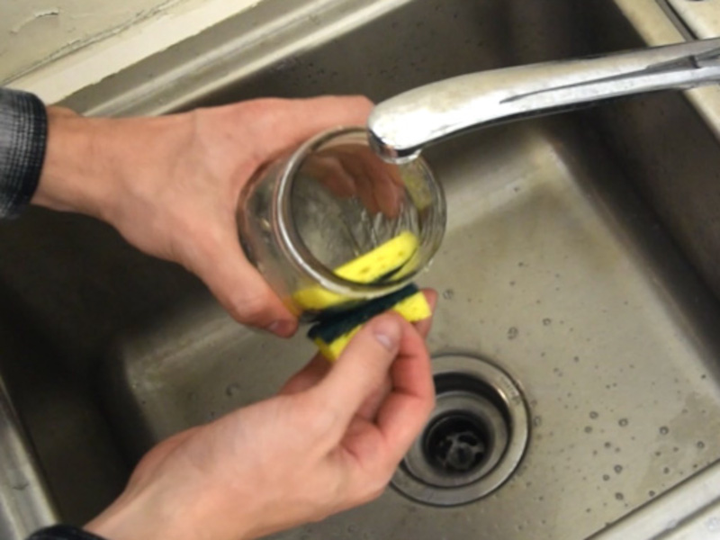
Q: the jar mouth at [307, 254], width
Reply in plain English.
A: Probably around 8.5 cm.
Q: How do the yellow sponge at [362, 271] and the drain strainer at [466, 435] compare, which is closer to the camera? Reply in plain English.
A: Looks like the yellow sponge.
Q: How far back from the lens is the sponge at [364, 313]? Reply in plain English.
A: Somewhere near 69.5 cm.
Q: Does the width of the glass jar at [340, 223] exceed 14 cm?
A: no
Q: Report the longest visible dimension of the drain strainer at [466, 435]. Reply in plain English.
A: 9.8 cm.
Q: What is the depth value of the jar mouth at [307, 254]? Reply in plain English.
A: The depth is 66.9 cm.
